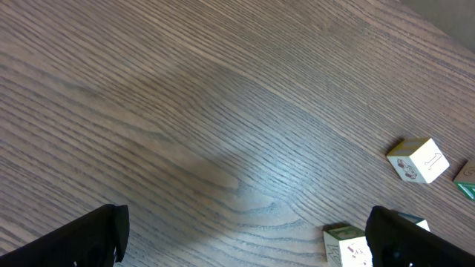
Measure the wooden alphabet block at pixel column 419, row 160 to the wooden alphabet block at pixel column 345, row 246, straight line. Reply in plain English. Just about 10cm.
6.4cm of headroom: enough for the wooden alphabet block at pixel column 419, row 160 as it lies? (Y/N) Y
